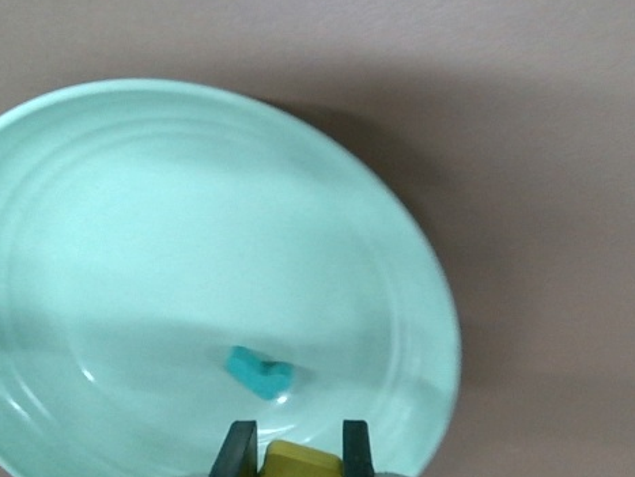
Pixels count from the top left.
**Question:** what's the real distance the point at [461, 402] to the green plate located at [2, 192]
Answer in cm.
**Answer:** 19.2 cm

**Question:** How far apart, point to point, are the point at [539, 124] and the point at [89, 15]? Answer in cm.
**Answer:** 15.3 cm

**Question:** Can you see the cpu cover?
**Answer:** No

